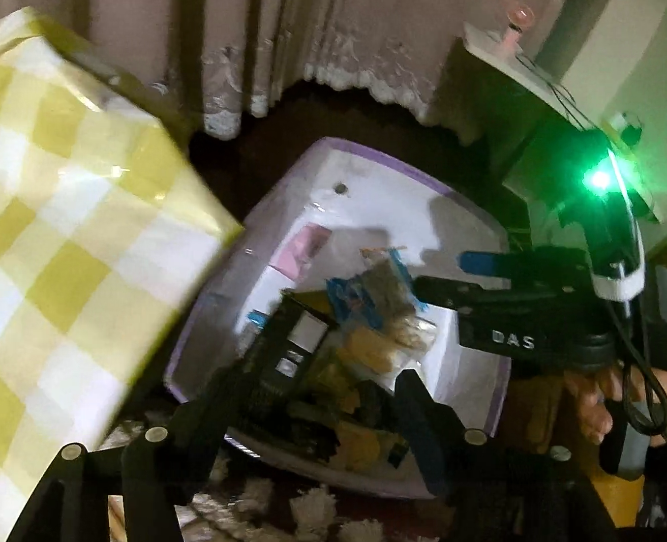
Need the farther of point <483, 51> and point <325, 502> from the camera.
A) point <483, 51>
B) point <325, 502>
=> A) point <483, 51>
camera distance: point <507, 462> less than point <347, 367>?
A) No
B) Yes
=> B) Yes
Compute the depth of point <486, 172> in camera coordinates.
A) 144.3 cm
B) 82.5 cm
=> A) 144.3 cm
Quick check: how far is point <325, 502> from point <483, 51>?
A) 37.6 cm
B) 19.8 cm
C) 71.6 cm
D) 10.4 cm
=> C) 71.6 cm
Identify whichever of point <292, 173> and point <195, 54> lies farther from the camera.
A) point <292, 173>
B) point <195, 54>
=> B) point <195, 54>
Any idea how far point <486, 172> is from point <507, 462>?
A) 586.4 cm
B) 313.4 cm
C) 89.5 cm
D) 167.5 cm
=> D) 167.5 cm
Estimate how far point <347, 367> lies from point <195, 54> in the physical scene.
A) 85.7 cm
B) 177.9 cm
=> A) 85.7 cm
